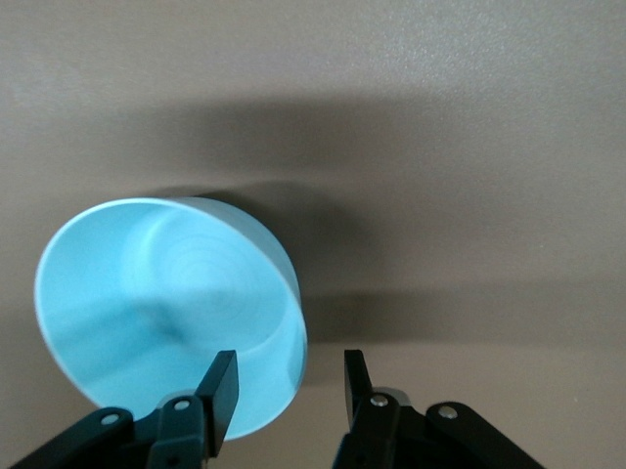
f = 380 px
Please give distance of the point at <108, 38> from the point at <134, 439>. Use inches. Close to 6.6in.
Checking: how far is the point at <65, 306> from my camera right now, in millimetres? Looks like 177mm.
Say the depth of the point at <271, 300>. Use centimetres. Depth: 20.3cm.
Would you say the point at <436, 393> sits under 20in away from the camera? Yes.
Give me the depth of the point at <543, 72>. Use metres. The camera is 0.154m from the point at <543, 72>.
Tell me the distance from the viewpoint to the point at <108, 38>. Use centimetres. Somewhere near 17.1cm.
